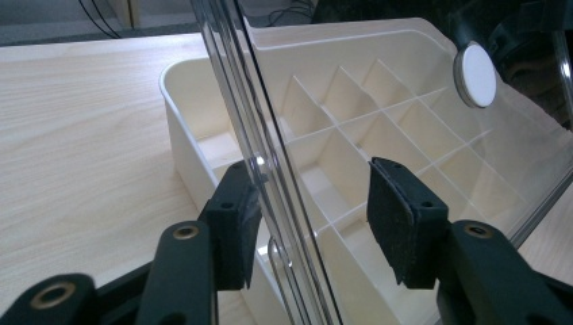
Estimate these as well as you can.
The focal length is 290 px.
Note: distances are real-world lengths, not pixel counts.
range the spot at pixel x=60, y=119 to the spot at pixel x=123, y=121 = 4.4 cm
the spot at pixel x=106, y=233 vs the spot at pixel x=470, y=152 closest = The spot at pixel x=106, y=233
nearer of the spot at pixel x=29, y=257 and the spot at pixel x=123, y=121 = The spot at pixel x=29, y=257
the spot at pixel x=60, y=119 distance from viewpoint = 22.4 cm
